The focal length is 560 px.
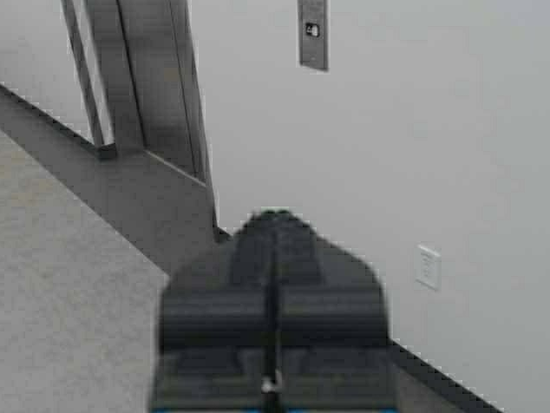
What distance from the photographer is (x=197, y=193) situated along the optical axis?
2.745 meters

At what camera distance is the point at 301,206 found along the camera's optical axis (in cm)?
176.8

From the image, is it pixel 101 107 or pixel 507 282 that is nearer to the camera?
pixel 507 282

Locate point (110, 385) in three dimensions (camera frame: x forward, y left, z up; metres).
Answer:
(1.686, 0.493, -0.539)

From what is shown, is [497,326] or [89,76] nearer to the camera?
[497,326]

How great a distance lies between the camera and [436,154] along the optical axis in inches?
49.75

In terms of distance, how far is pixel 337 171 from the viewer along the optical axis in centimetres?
156.4

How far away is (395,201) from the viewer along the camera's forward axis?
1.427 meters

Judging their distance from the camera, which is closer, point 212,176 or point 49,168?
point 212,176

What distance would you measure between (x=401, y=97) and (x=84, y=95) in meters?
2.154

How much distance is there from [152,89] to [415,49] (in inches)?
77.70

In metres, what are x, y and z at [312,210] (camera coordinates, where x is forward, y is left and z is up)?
(1.731, -0.117, -0.012)

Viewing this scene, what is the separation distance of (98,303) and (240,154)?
2.479 feet

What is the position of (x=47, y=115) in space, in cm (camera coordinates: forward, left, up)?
(366.8, 149.6, 59.8)

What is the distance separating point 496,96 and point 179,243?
62.12 inches

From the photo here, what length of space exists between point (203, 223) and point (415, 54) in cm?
148.5

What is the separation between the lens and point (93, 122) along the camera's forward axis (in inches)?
119.74

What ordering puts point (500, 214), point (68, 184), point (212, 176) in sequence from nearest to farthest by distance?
point (500, 214)
point (212, 176)
point (68, 184)

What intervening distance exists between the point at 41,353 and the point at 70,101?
1.801 m

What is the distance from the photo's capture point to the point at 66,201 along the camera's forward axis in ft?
9.061

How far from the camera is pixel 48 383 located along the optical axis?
1716mm

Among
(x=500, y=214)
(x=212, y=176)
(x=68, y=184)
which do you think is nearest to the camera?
(x=500, y=214)

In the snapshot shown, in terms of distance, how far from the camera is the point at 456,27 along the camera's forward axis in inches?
43.58
